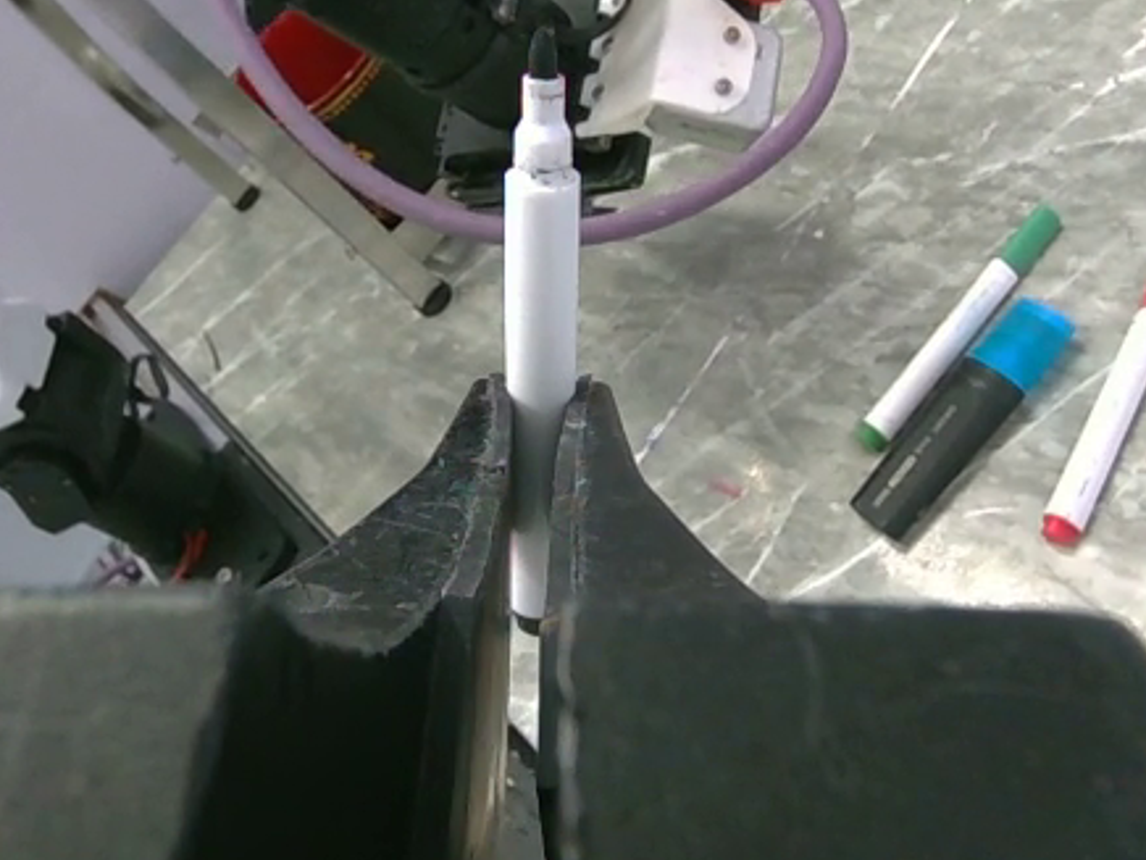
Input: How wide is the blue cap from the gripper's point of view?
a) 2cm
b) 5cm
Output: a)
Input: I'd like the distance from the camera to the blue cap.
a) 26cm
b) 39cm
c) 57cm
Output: b)
